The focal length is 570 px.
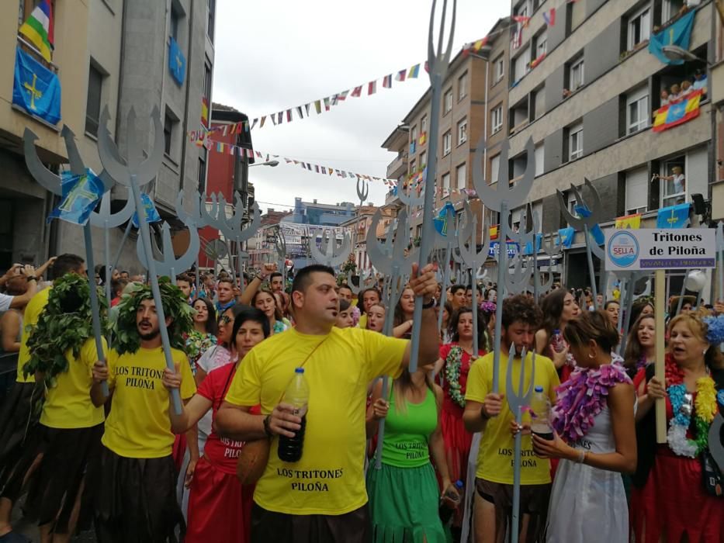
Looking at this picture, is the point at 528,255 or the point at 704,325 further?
the point at 528,255

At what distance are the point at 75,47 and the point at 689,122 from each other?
1465 cm

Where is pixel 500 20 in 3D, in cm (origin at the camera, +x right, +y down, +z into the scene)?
(604, -1098, 2500)

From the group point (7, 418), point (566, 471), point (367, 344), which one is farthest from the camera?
point (7, 418)

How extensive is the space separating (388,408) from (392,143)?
47291 millimetres

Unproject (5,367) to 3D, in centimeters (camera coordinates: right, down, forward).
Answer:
(-360, 97, 577)

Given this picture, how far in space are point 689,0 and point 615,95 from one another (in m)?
3.65

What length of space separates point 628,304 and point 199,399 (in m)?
3.24

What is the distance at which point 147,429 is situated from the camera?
353cm

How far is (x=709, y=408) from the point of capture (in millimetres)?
3201

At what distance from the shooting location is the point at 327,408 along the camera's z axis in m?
2.53

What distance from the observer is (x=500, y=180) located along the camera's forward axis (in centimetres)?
325

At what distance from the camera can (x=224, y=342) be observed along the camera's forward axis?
14.2ft

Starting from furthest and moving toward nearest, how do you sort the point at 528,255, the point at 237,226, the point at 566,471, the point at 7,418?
the point at 528,255 → the point at 237,226 → the point at 7,418 → the point at 566,471

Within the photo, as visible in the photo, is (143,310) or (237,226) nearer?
(143,310)

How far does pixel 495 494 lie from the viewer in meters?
3.41

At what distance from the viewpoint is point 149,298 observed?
3.67 metres

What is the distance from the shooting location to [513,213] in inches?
1005

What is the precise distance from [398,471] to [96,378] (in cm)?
195

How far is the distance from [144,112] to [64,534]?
1247cm

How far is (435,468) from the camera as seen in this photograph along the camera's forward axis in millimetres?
3703

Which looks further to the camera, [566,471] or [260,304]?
[260,304]

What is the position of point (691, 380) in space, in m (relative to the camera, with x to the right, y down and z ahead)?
(1.94, 0.64, 3.37)
